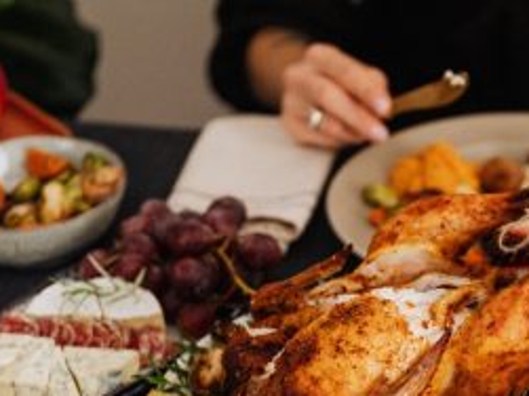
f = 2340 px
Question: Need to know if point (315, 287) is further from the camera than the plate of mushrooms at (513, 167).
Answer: No

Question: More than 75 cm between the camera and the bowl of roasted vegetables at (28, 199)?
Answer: Yes

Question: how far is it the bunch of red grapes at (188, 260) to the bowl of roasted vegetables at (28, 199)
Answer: Roughly 18 cm

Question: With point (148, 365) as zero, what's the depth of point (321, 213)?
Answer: Roughly 24 cm

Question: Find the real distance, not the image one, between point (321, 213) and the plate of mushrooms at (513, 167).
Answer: Roughly 15 cm

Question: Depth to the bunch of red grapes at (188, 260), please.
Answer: Roughly 166 cm

